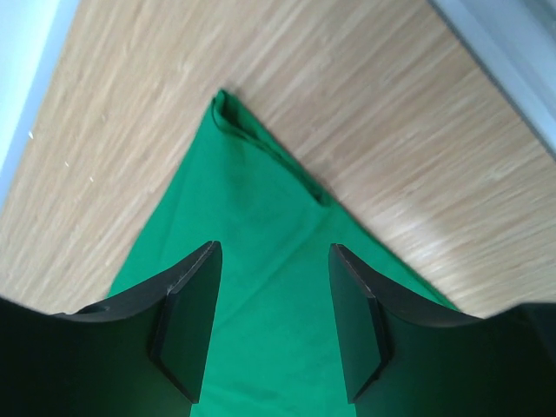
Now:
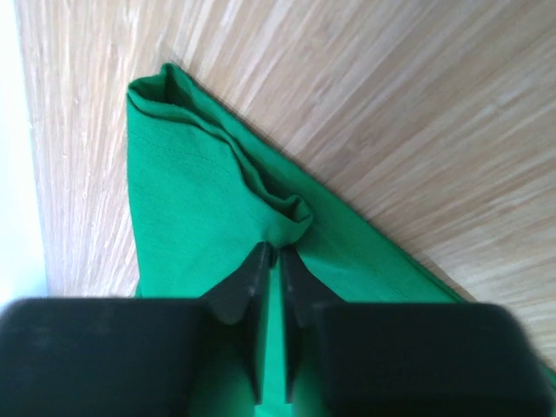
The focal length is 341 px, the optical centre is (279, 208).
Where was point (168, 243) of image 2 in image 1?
[173, 233]
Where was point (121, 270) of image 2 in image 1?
[95, 274]
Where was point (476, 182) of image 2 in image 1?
[396, 179]
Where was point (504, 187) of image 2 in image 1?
[409, 181]
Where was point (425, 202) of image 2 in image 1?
[370, 191]
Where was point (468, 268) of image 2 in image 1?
[392, 229]
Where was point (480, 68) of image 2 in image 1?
[398, 122]
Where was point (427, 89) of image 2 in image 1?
[374, 130]
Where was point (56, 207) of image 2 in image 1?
[28, 213]
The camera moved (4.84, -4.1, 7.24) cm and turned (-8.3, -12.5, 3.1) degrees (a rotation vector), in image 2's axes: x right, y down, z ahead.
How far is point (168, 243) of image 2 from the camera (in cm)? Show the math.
Same point in image 1: (173, 233)
Lens distortion: small
Corrected for the turn = (173, 233) rotated by (8.3, 12.5, -3.1) degrees = (251, 187)
Parallax in x = 251 - 168 = 83 px
Pixels from centre = 251 - 279 = -28 px
Depth = (focal length * move right - pixels from centre * move ahead) / parallax = (341 * 4.84 - (-28) * 7.24) / 83 = (1650.44 - (-202.72)) / 83 = 1853.16 / 83 = 22.3 cm
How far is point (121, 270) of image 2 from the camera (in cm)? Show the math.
Same point in image 1: (95, 274)
Lens distortion: small
Corrected for the turn = (95, 274) rotated by (8.3, 12.5, -3.1) degrees = (187, 227)
Parallax in x = 187 - 121 = 66 px
Pixels from centre = 187 - 279 = -92 px
Depth = (focal length * move right - pixels from centre * move ahead) / parallax = (341 * 4.84 - (-92) * 7.24) / 66 = (1650.44 - (-666.08)) / 66 = 2316.52 / 66 = 35.1 cm
